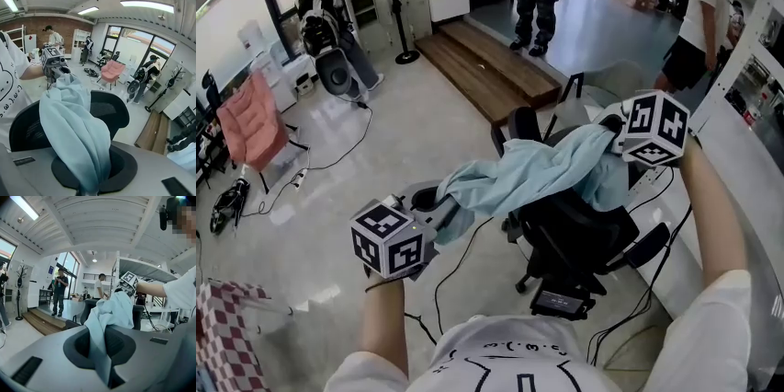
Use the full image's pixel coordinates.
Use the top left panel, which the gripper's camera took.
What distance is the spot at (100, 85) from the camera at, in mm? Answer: 2660 millimetres or so.
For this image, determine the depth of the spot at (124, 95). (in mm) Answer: 2536 millimetres, roughly.
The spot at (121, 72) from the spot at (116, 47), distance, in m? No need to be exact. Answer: Roughly 2.11 metres in a straight line.
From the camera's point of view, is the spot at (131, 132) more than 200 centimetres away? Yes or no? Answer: No
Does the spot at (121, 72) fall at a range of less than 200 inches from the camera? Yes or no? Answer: Yes
